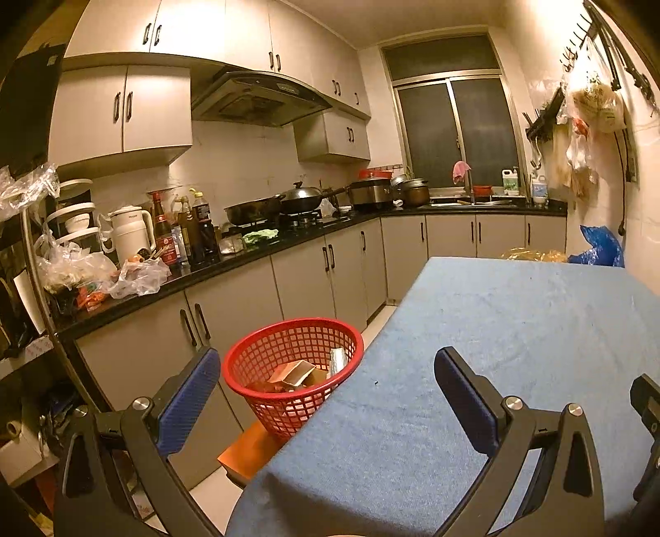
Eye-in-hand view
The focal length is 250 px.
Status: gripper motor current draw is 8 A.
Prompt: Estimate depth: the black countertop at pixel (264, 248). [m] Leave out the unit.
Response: 0.955

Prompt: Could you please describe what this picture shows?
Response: It shows a kitchen with pale cabinets, a dark countertop holding pots and bottles, a range hood, a window above the sink, and a blue-covered table in front, with gripper parts visible at the bottom edge.

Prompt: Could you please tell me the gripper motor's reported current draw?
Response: The reported gripper motor current draw is 8 A.

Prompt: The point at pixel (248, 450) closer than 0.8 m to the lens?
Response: yes

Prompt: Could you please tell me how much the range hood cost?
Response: Sorry, the photo can't show its price.

